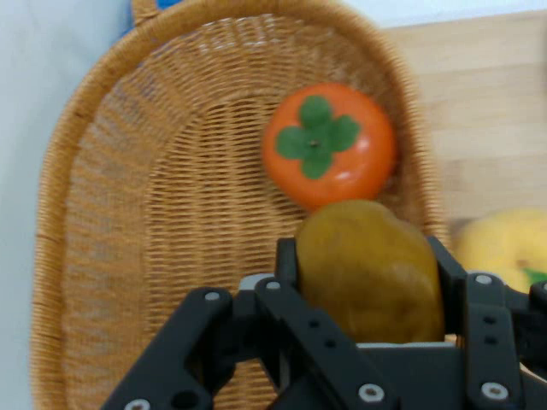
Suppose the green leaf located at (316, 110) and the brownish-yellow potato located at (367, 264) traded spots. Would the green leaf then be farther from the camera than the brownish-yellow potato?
No.
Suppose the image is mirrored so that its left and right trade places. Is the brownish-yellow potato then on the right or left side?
Left.
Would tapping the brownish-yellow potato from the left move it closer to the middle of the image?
No.
